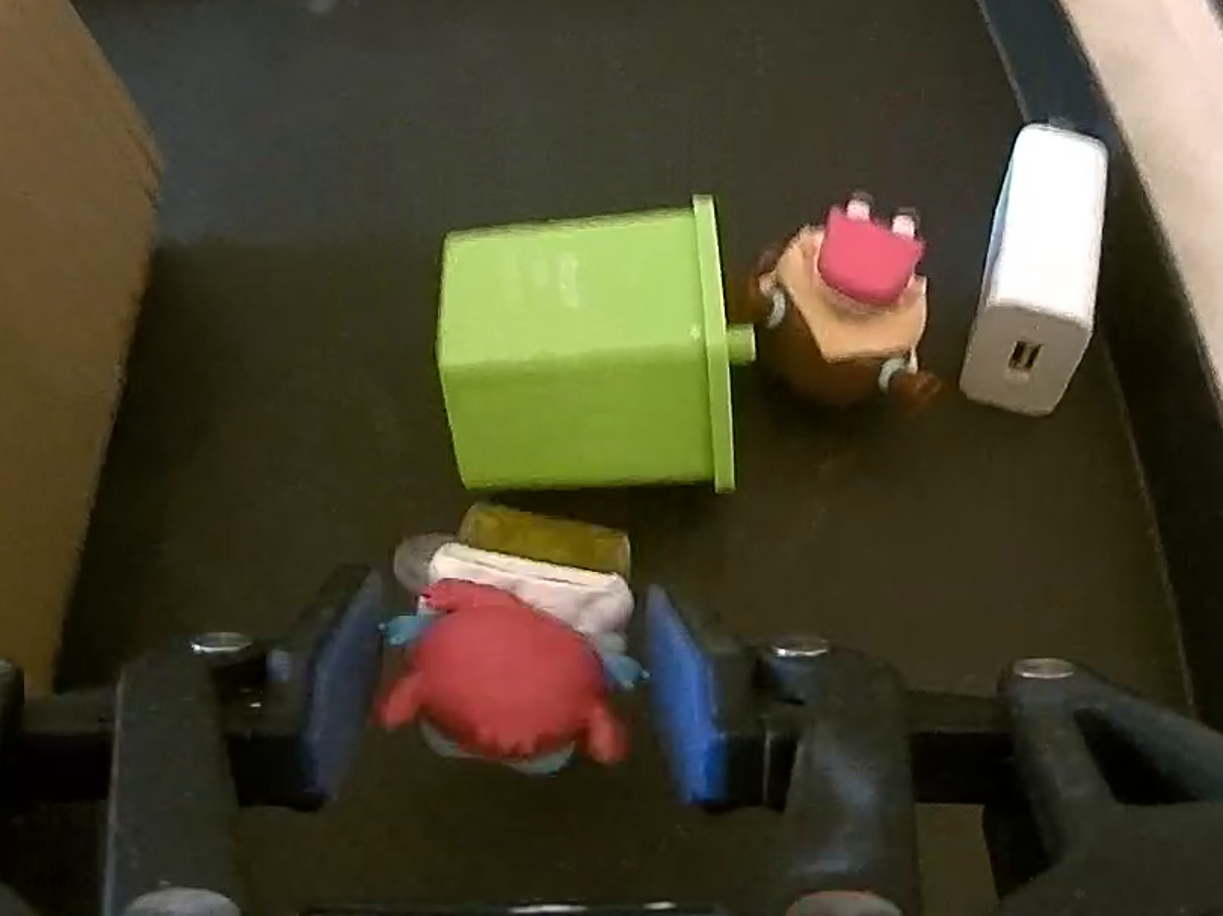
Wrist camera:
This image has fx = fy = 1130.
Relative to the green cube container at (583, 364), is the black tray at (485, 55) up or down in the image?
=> up
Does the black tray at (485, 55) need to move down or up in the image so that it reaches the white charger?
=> down
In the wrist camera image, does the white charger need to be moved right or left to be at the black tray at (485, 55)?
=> left
